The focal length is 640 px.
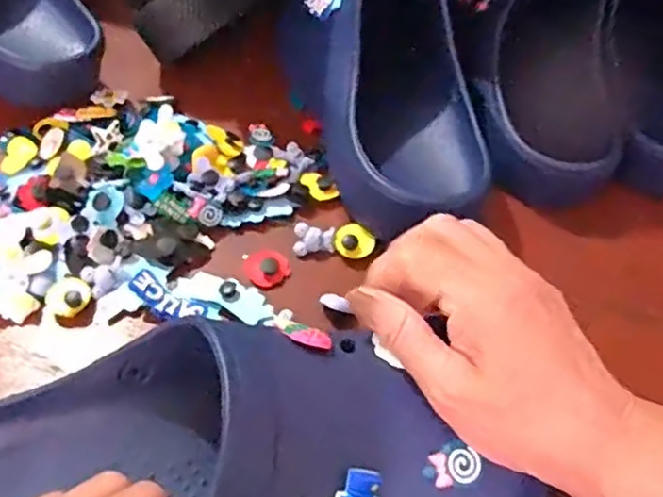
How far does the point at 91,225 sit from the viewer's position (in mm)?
378

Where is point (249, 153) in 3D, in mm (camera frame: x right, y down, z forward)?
(-58, -68, 448)

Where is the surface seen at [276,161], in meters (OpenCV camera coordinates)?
(-0.038, -0.059, 0.432)

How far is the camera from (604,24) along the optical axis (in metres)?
0.45

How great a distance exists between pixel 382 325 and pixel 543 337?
6.4 cm

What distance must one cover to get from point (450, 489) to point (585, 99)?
307mm

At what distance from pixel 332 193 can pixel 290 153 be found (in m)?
0.04

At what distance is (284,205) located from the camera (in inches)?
16.43

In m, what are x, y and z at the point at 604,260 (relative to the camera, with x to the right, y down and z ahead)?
(0.168, 0.007, 0.411)

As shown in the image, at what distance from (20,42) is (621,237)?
1.456 ft

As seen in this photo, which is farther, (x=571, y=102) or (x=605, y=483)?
(x=571, y=102)

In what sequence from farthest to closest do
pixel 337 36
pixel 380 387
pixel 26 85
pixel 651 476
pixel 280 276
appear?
pixel 26 85
pixel 337 36
pixel 280 276
pixel 380 387
pixel 651 476

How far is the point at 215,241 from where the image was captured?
40.2 cm

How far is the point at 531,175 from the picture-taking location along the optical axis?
420 mm

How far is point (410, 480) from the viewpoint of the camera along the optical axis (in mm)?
262

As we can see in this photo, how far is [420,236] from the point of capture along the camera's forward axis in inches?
11.53

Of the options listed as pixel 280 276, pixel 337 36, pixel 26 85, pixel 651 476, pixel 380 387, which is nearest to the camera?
pixel 651 476

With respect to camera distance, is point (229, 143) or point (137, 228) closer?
point (137, 228)

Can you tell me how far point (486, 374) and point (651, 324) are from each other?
18.4cm

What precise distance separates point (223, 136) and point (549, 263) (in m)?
0.23

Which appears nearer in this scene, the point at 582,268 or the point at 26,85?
the point at 582,268

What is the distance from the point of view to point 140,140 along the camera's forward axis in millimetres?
398

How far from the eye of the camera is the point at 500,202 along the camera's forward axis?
42.8 cm
